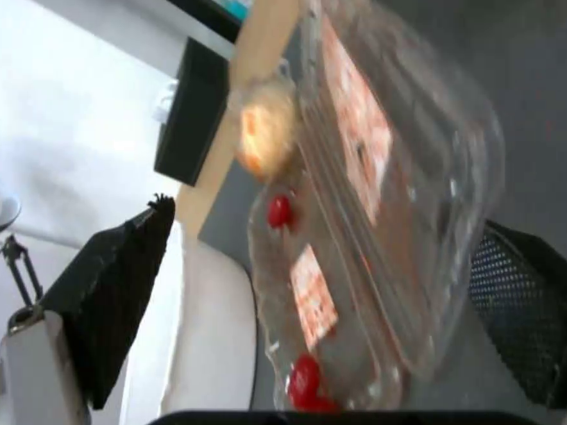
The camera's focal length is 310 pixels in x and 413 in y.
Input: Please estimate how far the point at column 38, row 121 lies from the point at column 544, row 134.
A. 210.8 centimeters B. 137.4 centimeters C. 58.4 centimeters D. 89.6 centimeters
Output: D
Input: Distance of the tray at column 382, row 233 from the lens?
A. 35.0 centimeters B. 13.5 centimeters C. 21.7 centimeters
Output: C
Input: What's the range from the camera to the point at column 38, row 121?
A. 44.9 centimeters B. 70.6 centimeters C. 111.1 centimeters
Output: B
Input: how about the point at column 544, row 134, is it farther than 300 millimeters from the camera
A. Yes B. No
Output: B
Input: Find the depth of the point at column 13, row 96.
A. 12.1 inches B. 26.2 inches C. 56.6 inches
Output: B
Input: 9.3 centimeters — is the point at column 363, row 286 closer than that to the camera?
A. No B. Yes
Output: A
